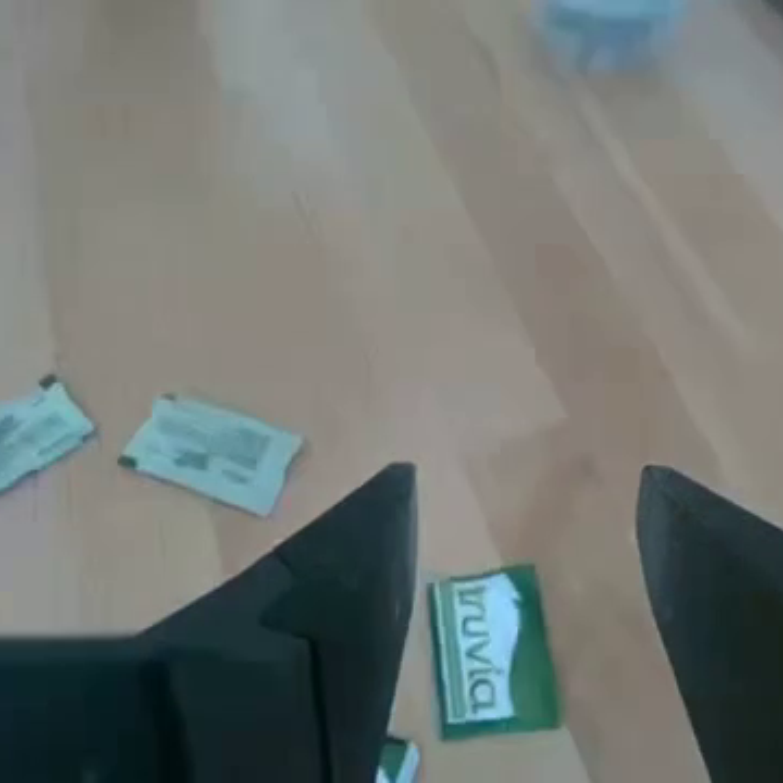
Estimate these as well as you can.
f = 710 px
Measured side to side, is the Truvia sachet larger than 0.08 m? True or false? false
